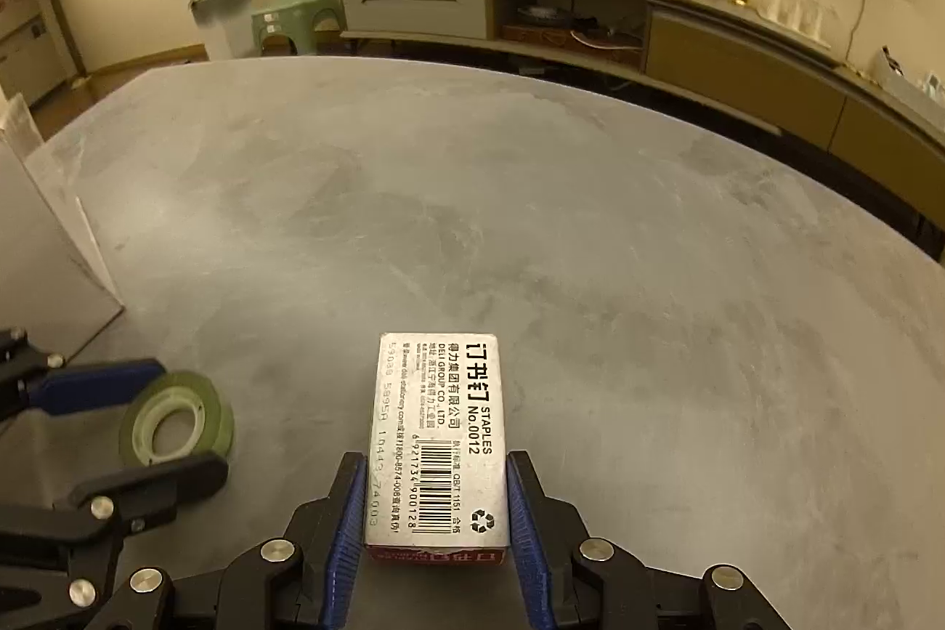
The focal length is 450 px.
Could you tell me the width of the staple box (cm)?
Answer:
Approx. 3.7 centimeters
i need the depth for the staple box
Give it in cm.
Answer:
Approx. 11.9 centimeters
